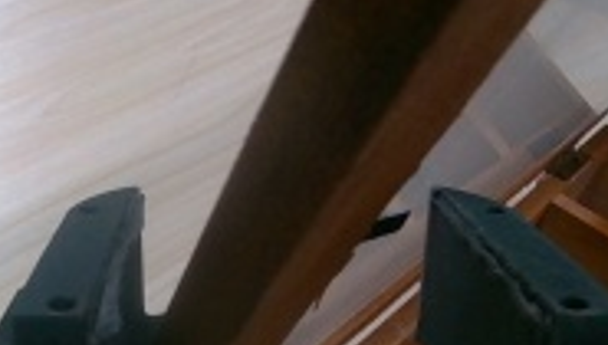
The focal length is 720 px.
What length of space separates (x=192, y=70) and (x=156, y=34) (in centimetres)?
3.8

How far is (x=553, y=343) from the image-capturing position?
6.9cm

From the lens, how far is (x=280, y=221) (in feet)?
0.201

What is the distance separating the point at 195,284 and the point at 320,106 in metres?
0.028

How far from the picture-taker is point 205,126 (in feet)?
1.102

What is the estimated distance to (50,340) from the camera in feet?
0.219

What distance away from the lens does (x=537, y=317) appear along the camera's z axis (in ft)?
0.231

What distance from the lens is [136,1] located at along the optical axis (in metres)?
0.414

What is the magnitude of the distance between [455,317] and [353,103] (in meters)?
0.045

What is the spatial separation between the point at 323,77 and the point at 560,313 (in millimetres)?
34

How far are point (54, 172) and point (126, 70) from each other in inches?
3.45

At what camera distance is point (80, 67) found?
0.351 metres

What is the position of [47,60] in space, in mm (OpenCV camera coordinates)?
(-130, -57, 350)

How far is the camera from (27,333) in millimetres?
67

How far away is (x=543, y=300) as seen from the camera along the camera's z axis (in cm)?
7.1

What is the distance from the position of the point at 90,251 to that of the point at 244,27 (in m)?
0.350

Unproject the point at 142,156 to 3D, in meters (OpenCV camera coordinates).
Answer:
(-0.072, -0.007, 0.310)

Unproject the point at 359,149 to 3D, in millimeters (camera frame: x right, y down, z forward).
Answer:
(4, -2, 53)
